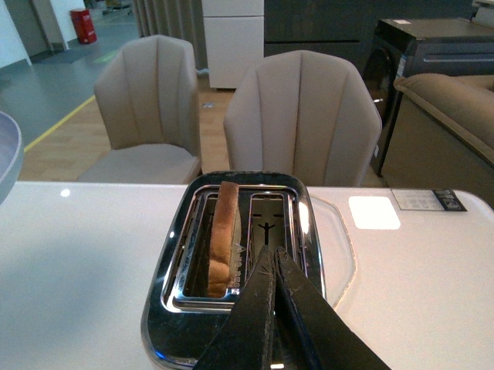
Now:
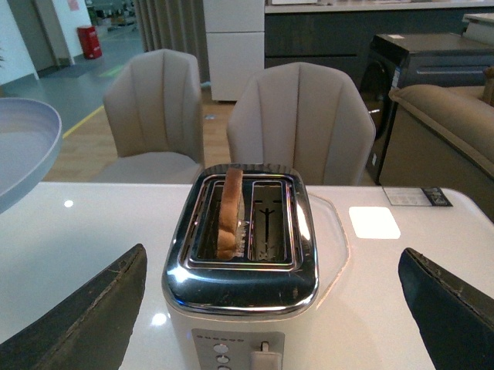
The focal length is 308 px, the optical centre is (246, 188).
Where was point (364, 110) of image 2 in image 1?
[370, 102]
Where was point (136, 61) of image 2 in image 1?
[128, 48]
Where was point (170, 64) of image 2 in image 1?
[164, 51]
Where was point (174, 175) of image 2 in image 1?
[169, 169]
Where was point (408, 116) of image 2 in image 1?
[414, 107]
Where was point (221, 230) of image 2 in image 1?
[212, 261]
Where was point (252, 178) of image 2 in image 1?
[249, 189]
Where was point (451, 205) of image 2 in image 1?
[465, 210]
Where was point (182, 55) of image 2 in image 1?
[177, 41]
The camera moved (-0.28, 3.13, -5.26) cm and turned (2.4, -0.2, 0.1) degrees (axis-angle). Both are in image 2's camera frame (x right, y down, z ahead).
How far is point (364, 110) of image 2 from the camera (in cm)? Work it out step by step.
Same point in image 1: (370, 102)
Lens distortion: small
With the camera's turn undone = (370, 102) rotated by (-2.4, 0.2, -0.1) degrees = (370, 115)
Parallax in x = 370 - 364 = 6 px, too small to triangulate
Depth by eye: about 102.4 cm
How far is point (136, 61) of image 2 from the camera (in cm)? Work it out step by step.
Same point in image 1: (128, 48)
Lens distortion: small
With the camera's turn undone = (128, 48) rotated by (-2.4, 0.2, -0.1) degrees = (131, 64)
Parallax in x = 131 - 136 = -5 px, too small to triangulate
Depth by eye: about 135.8 cm
